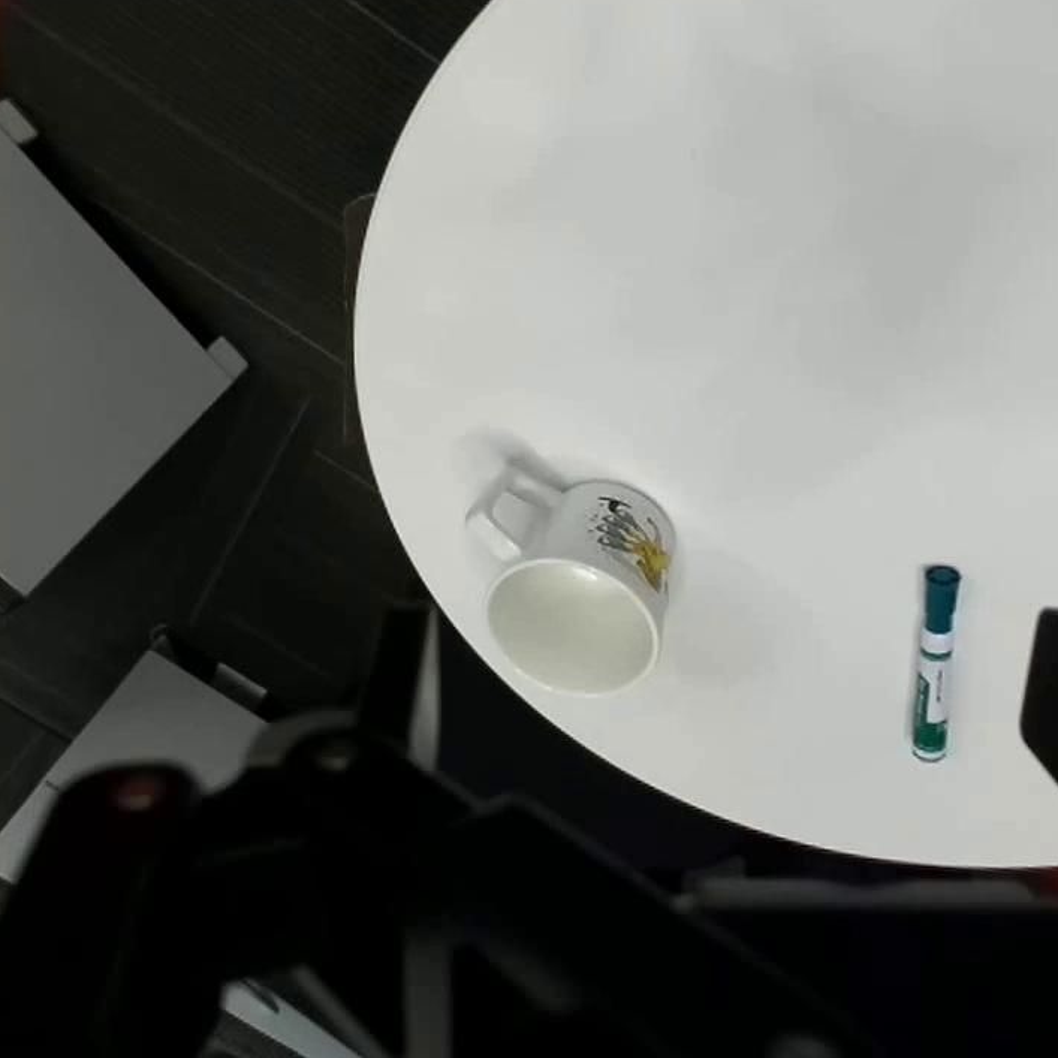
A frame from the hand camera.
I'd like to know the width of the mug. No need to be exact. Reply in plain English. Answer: Something like 9 cm.
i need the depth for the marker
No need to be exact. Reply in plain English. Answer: It's about 58 cm away.
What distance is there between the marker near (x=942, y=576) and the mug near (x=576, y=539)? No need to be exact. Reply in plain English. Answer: I get 19 cm.
